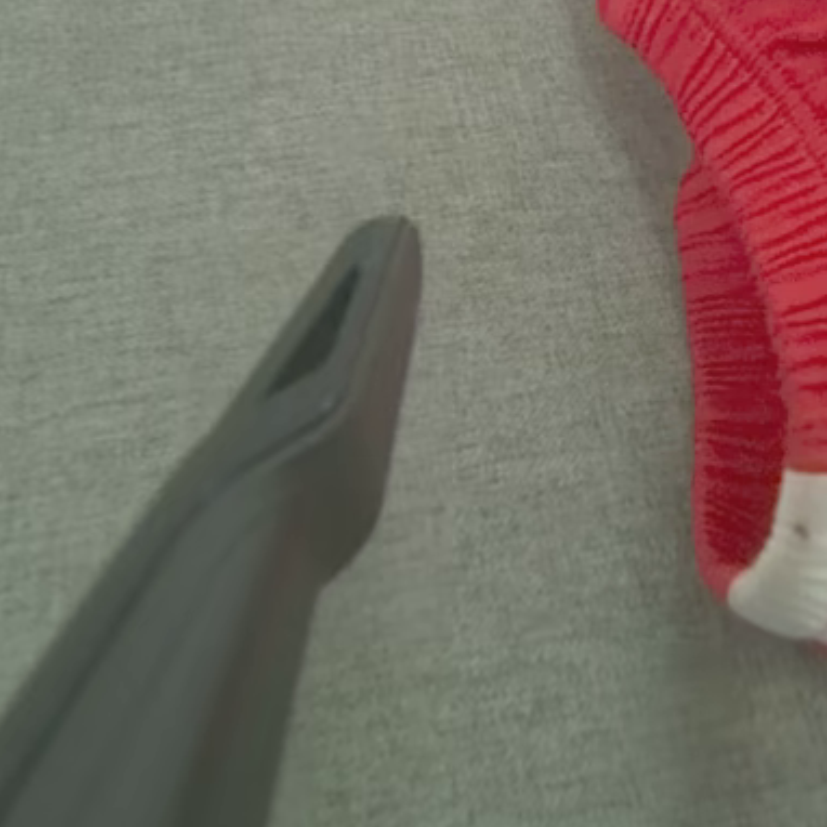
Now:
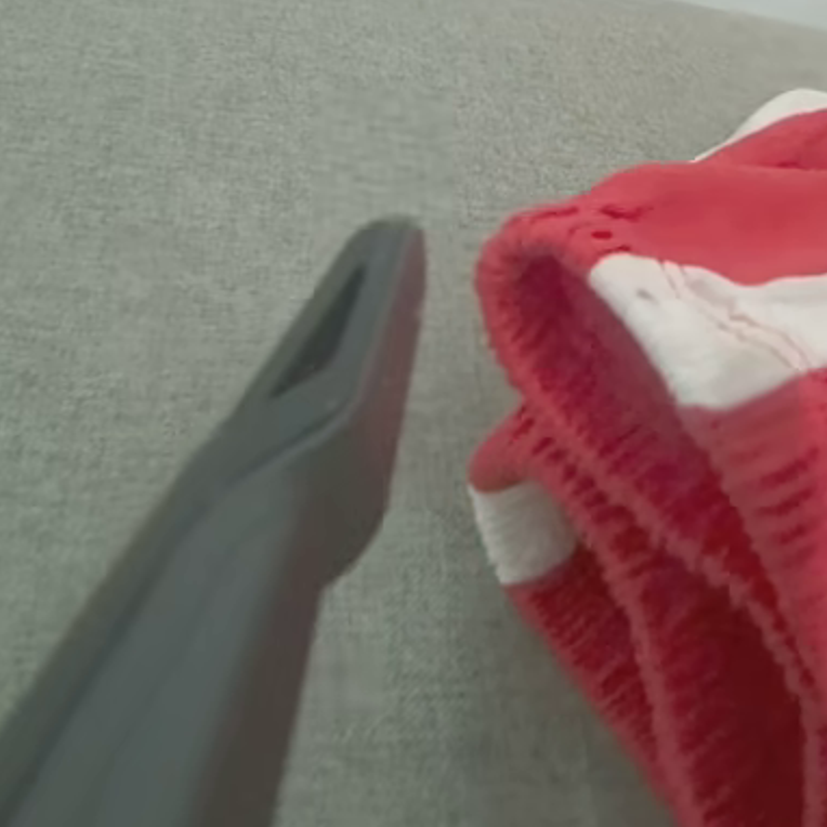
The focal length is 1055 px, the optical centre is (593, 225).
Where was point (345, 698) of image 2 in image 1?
out of view
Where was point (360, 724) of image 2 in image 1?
out of view
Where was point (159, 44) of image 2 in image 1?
out of view
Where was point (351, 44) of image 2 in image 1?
out of view
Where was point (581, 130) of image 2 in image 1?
out of view
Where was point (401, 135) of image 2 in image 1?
out of view
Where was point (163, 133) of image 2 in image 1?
out of view
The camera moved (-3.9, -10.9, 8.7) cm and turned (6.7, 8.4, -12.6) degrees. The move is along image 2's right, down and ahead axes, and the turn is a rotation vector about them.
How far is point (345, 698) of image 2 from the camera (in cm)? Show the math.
Match in image 1: out of view, so can't triangulate
Depth by eye ≈ 14.0 cm
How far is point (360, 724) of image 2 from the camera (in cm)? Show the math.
Match in image 1: out of view, so can't triangulate
Depth by eye ≈ 13.8 cm
